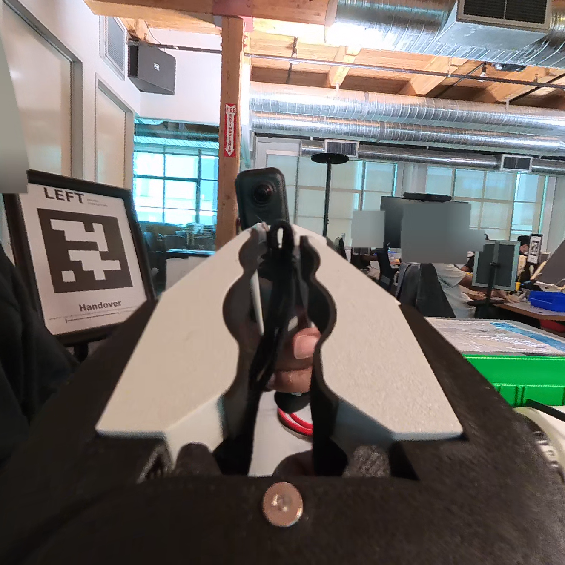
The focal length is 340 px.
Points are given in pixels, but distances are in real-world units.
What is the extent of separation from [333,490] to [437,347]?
0.046m

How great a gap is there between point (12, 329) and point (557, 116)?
618.5cm

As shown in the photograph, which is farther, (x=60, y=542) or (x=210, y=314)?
(x=210, y=314)

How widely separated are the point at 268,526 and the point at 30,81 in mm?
3194

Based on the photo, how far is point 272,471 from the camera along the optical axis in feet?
0.971

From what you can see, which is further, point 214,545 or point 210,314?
point 210,314

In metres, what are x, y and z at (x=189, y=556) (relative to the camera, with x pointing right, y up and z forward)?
(-0.012, -0.036, 0.047)

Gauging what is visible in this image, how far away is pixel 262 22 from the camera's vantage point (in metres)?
2.948

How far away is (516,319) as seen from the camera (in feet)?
7.727

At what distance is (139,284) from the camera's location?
709 millimetres

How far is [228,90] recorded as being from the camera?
9.627 feet

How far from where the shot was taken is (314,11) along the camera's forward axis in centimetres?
282.6

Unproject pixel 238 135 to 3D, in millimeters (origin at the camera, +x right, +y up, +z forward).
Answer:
(-389, 1328, 3021)

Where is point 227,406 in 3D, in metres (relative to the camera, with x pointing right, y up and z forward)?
(-0.011, -0.025, 0.072)

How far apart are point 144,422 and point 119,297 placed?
26.09 inches

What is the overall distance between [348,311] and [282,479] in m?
0.048

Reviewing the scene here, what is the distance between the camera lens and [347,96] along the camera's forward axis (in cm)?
436.3

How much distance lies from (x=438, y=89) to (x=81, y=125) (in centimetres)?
446.6

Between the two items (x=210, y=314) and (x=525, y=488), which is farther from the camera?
(x=210, y=314)

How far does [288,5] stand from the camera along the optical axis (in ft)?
9.219

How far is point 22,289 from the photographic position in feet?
1.116
